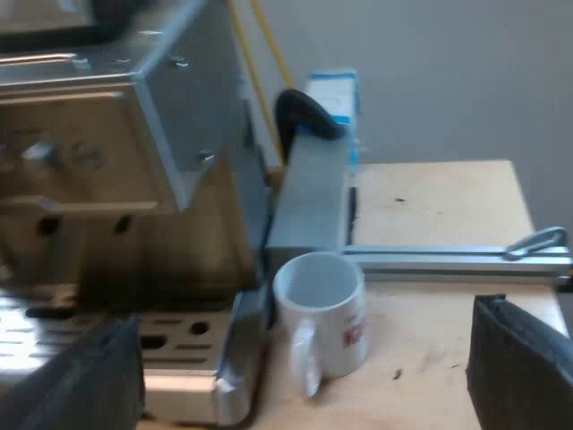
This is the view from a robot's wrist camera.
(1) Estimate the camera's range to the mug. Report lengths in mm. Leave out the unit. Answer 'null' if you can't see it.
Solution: 455
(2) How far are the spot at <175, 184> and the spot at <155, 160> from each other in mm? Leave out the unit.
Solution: 23
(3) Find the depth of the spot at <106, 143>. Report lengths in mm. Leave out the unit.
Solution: 344
